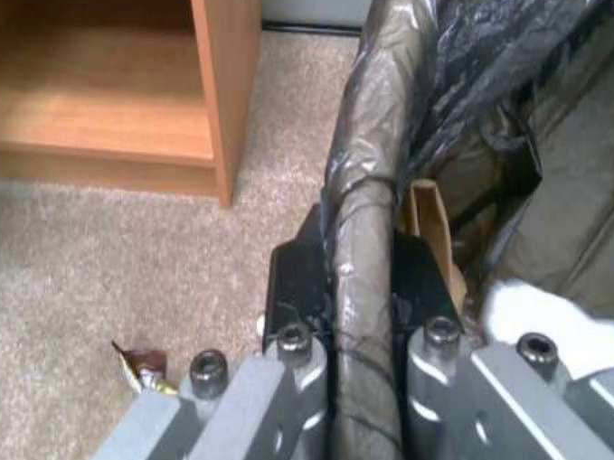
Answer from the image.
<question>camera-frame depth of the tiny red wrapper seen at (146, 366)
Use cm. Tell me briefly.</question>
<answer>I'd estimate 50.9cm.</answer>
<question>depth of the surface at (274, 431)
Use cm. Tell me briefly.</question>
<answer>I'd estimate 8.4cm.</answer>
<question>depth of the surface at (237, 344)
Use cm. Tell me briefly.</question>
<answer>I'd estimate 53.8cm.</answer>
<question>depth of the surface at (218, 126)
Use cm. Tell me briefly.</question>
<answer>I'd estimate 52.6cm.</answer>
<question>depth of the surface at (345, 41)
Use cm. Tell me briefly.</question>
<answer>I'd estimate 78.4cm.</answer>
